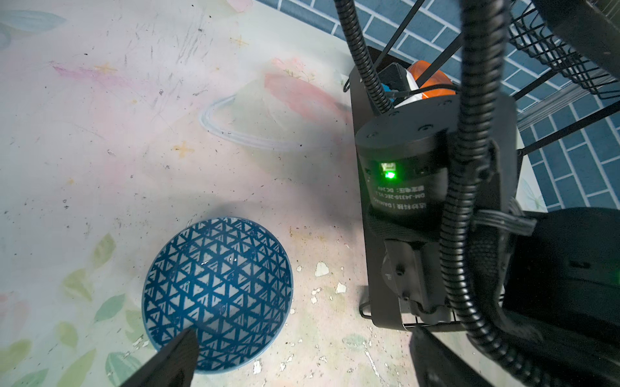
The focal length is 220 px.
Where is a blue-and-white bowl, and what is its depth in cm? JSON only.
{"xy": [218, 288], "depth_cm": 22.3}
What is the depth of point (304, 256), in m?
0.29
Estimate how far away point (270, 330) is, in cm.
18.1
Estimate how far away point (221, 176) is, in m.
0.28
